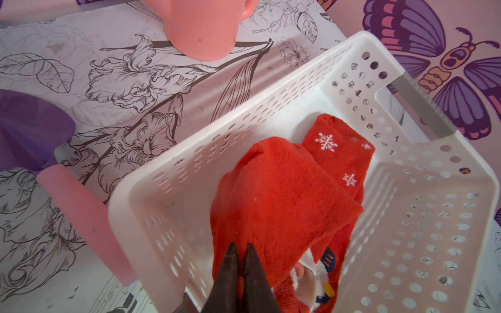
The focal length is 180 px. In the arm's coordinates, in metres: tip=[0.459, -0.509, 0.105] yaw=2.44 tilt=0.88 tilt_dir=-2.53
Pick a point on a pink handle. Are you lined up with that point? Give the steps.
Pink handle: pixel (82, 208)
Going straight down, the gripper lands at: (217, 241)
Gap right in the picture: about -0.104 m
Gap up in the picture: about 0.024 m
Picture right, in the arm's axes = (cos(yaw), sin(yaw)) = (cos(2.44), sin(2.44)) = (-0.764, 0.645)
Picture up, in the arm's axes = (-sin(yaw), cos(yaw)) = (-0.645, -0.764)
Move = gap right * picture right + gap up * picture up = -0.104 * (-0.764, 0.645) + 0.024 * (-0.645, -0.764) = (0.064, -0.085) m
New position = tip + move = (0.459, -0.509) + (0.064, -0.085) = (0.523, -0.594) m
Length of the move = sqrt(0.064^2 + (-0.085)^2) = 0.106 m
Lined up (within 0.02 m)? 0.106 >= 0.02, so no
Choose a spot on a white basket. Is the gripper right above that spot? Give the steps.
White basket: pixel (418, 189)
Going straight down, the gripper lands at: (217, 241)
Gap right in the picture: about 0.263 m
Gap up in the picture: about 0.055 m
Picture right, in the arm's axes = (cos(yaw), sin(yaw)) = (cos(2.44), sin(2.44)) = (-0.764, 0.645)
Picture up, in the arm's axes = (-sin(yaw), cos(yaw)) = (-0.645, -0.764)
Move = gap right * picture right + gap up * picture up = 0.263 * (-0.764, 0.645) + 0.055 * (-0.645, -0.764) = (-0.236, 0.128) m
New position = tip + move = (0.459, -0.509) + (-0.236, 0.128) = (0.223, -0.381) m
Length of the move = sqrt((-0.236)^2 + 0.128^2) = 0.268 m
Lined up (within 0.02 m)? 0.268 >= 0.02, so no
